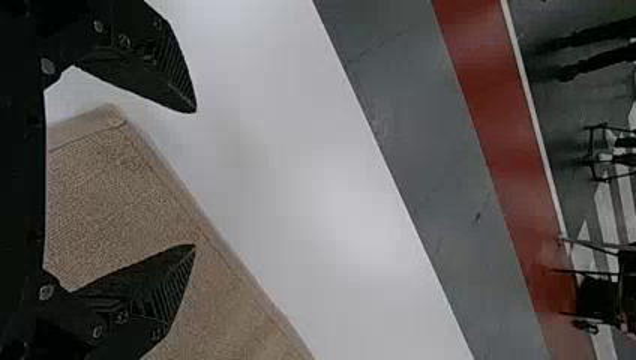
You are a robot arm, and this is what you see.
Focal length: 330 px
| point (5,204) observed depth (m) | 0.1 |
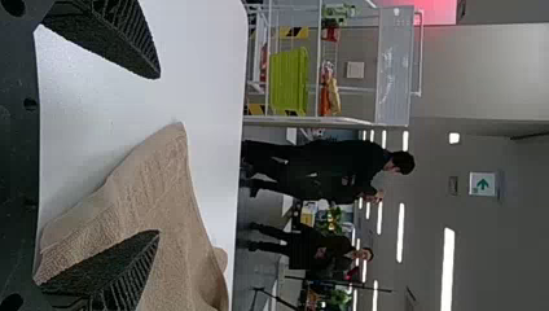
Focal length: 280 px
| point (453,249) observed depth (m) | 3.7 |
